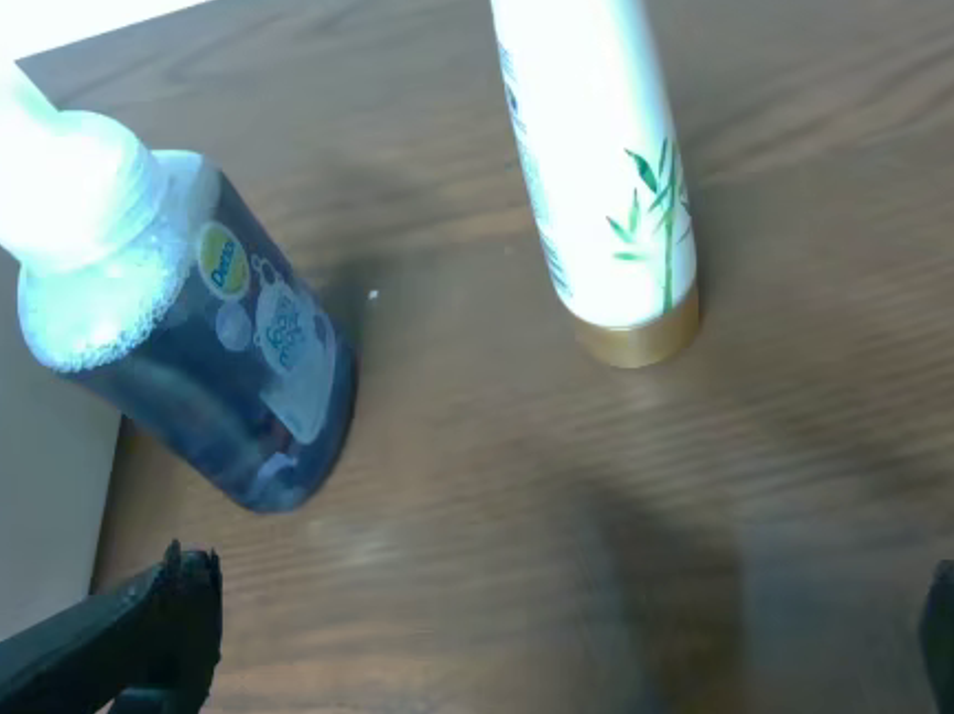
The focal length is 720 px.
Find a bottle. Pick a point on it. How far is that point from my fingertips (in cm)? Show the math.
Where the fingertips would meet: pixel (567, 616), depth ≈ 9.5 cm
Bottle: pixel (587, 102), depth ≈ 17.2 cm
Ahead = object depth − fingertip depth = 17.2 − 9.5 = 7.7 cm
Right of the fingertips ≈ 0.5 cm
Down from the fingertips ≈ -9.5 cm
Distance = √(ahead² + right² + down²) = √(7.7² + 0.5² + (-9.5)²) = 12.2 cm
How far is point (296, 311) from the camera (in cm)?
23.9
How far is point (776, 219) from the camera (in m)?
0.28
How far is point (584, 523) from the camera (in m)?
0.22
